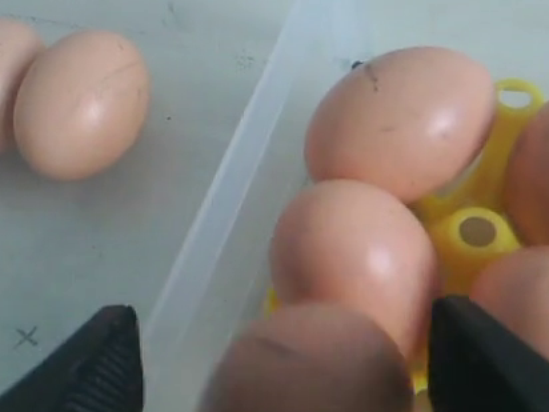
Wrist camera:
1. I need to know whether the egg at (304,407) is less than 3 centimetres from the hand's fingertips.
yes
